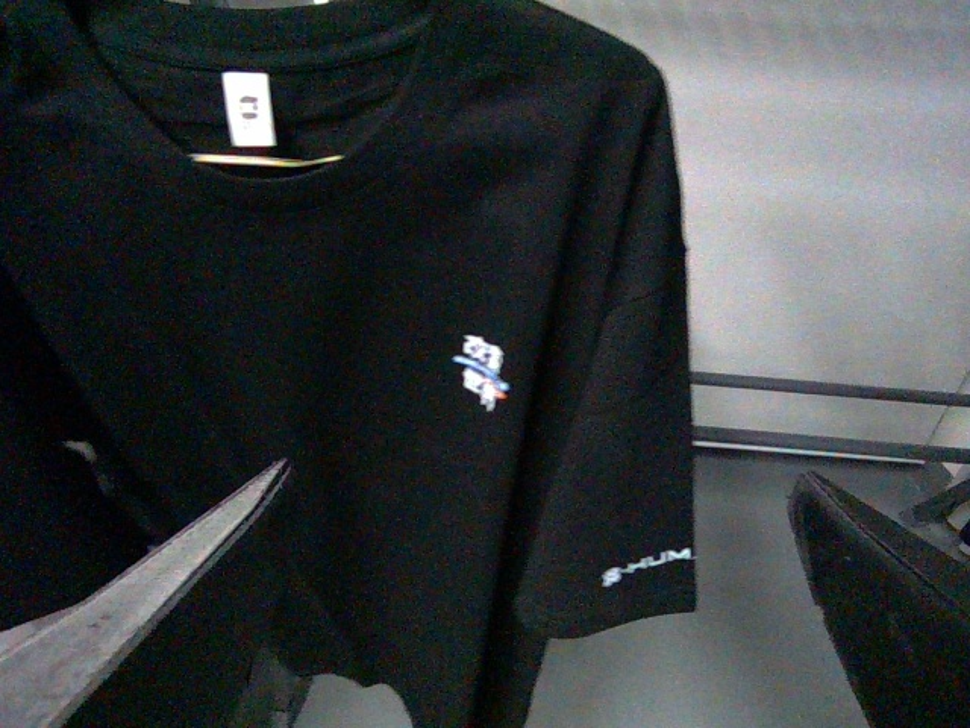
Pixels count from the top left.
Q1. What depth would a depth sensor at the camera report for the T-shirt at [381, 228]? Use a full sentence.
A1. The camera sees the T-shirt at [381, 228] at a depth of 0.294 m.

Q2. Is the T-shirt at [381, 228] positioned to the left or right of the gripper in this frame? Use a full sentence.
A2. The side of the gripper that the T-shirt at [381, 228] is on is the left.

